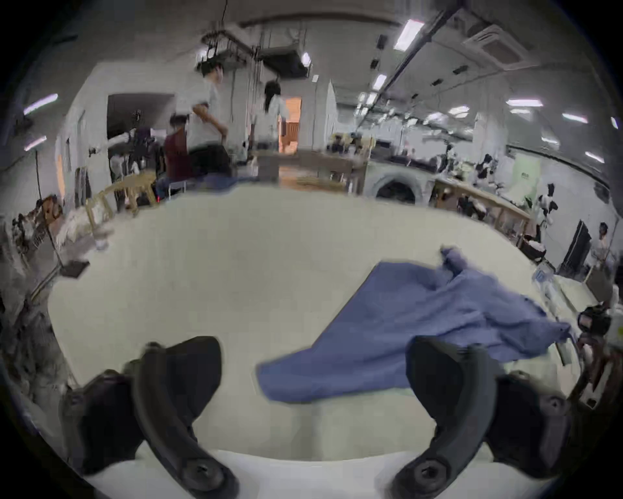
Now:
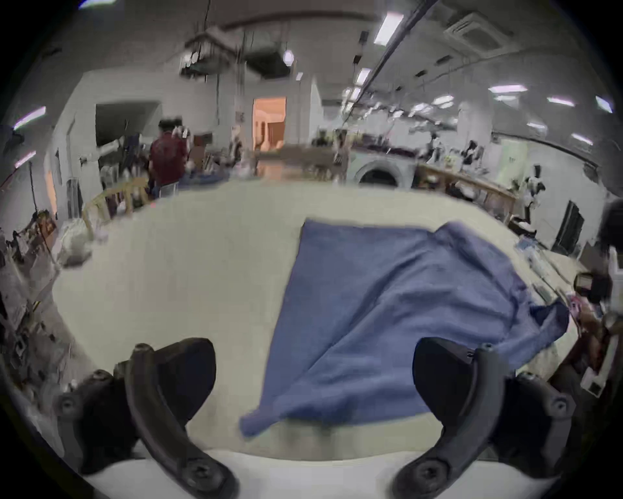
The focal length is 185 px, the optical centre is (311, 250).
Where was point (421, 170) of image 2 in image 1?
[437, 184]
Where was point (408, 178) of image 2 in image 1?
[426, 194]
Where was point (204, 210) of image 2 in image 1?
[211, 221]
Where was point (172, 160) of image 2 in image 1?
[185, 157]
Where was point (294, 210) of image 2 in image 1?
[310, 228]
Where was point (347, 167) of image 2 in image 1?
[365, 177]
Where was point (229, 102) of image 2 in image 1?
[244, 100]
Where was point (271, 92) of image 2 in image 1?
[287, 92]
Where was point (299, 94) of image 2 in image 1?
[315, 96]
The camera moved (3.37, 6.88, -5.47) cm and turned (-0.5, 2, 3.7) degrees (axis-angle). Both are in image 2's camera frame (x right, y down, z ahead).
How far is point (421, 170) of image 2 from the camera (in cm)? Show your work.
In image 1: (437, 184)
Lens distortion: too large to triangulate
Depth ~ 133.0 cm
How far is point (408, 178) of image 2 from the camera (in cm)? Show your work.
In image 1: (426, 194)
Lens distortion: too large to triangulate
Depth ~ 138.1 cm
